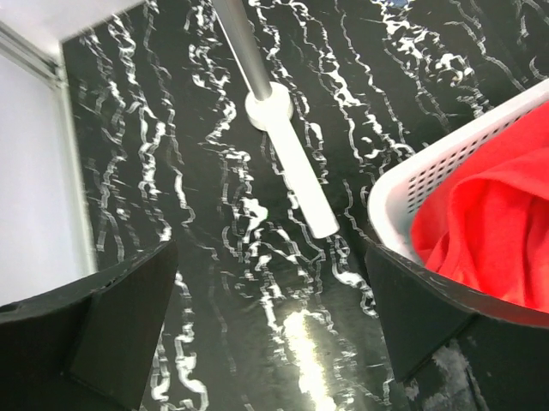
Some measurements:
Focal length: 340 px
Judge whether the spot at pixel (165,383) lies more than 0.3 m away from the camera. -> yes
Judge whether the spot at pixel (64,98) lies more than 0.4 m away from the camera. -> yes
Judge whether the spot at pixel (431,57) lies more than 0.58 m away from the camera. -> no
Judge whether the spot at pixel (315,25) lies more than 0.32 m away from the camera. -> yes
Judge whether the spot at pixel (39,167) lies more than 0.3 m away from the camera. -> yes
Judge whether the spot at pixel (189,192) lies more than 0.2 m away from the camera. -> yes
